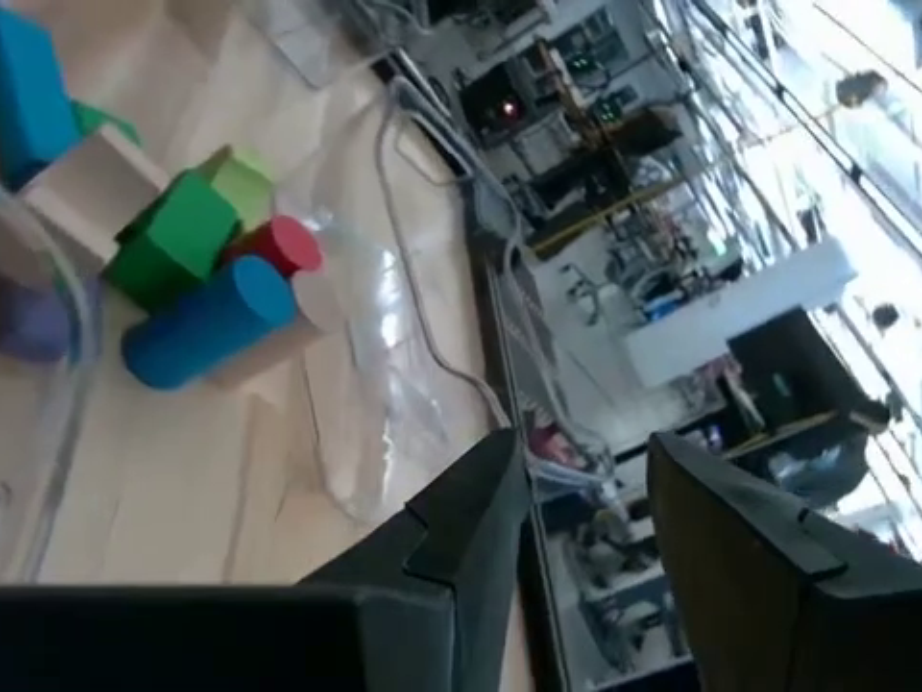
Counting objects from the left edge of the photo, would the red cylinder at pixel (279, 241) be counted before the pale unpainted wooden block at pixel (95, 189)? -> no
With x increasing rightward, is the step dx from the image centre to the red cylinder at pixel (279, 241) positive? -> no
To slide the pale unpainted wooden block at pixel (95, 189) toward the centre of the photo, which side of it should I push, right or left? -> left
